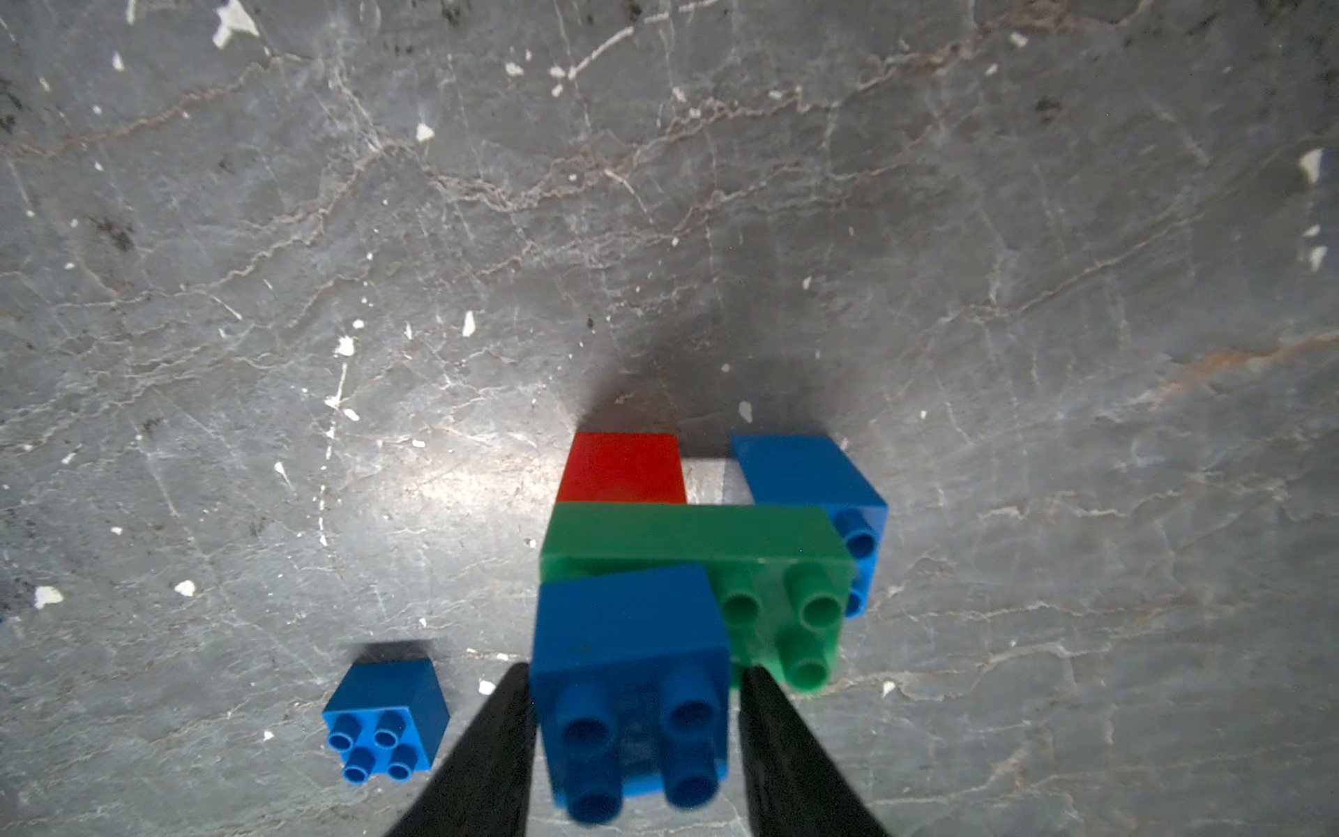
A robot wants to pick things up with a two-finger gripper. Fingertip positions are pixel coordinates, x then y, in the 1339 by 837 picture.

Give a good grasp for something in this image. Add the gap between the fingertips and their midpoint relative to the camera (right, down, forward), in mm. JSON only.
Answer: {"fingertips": [[294, 695], [496, 712]], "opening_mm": 77, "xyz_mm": [-96, 102, 181]}

